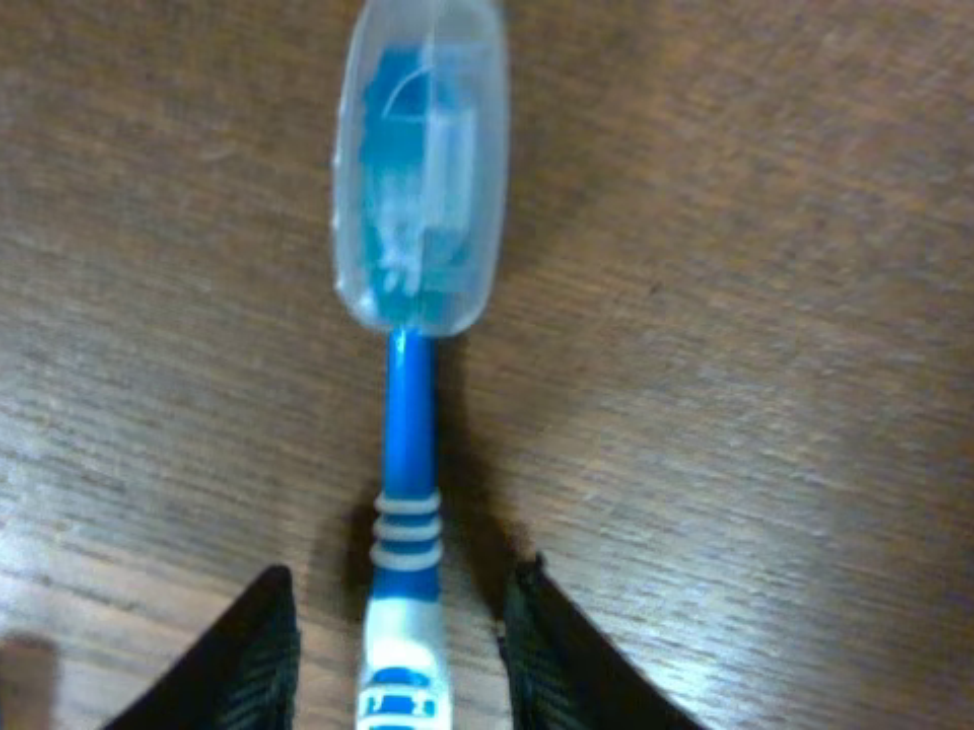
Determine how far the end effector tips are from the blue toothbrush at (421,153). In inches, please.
2.5 in
